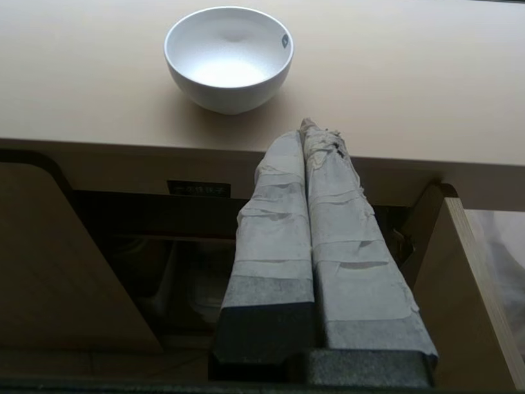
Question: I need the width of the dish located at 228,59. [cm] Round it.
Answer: The dish located at 228,59: about 12 cm.

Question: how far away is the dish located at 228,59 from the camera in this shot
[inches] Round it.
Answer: Maybe 17 in.

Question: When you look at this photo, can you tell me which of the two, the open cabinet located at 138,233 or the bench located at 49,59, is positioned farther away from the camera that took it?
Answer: The open cabinet is further.

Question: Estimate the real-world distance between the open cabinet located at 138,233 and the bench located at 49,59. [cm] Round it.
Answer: About 46 cm, straight-line.

